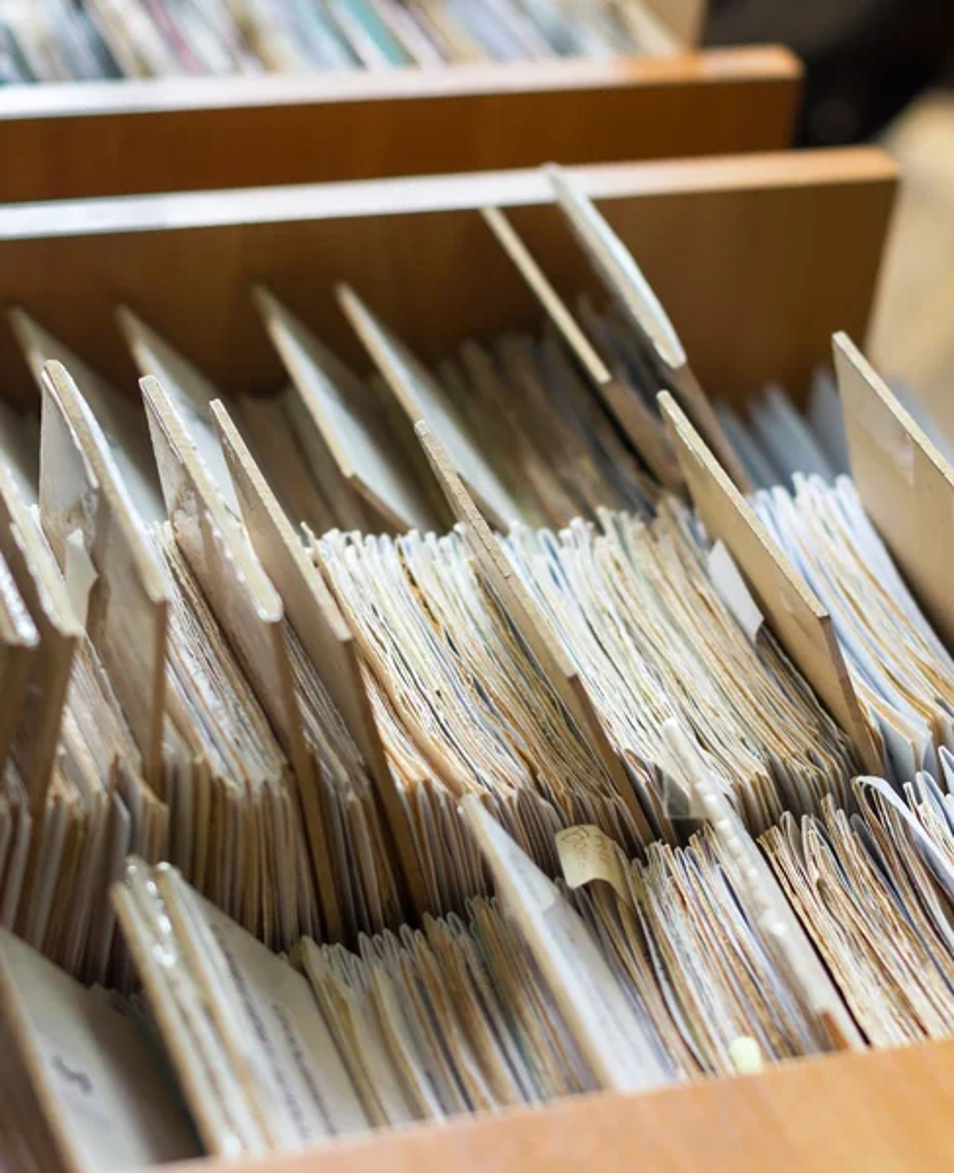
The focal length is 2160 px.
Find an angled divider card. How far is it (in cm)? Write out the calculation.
Pixel: (235, 601)
Endpoints: (149, 378), (337, 921)
Apparent size = sqrt((337 - 149)^2 + (921 - 378)^2) = 575 px
Physical size ≈ 20.0 cm
Depth = focal length * physical size / apparent size = 2160 * 20.0 / 575 = 75.1 cm
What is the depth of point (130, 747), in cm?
75.1
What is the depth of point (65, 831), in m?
0.736
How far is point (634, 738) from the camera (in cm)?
79.7
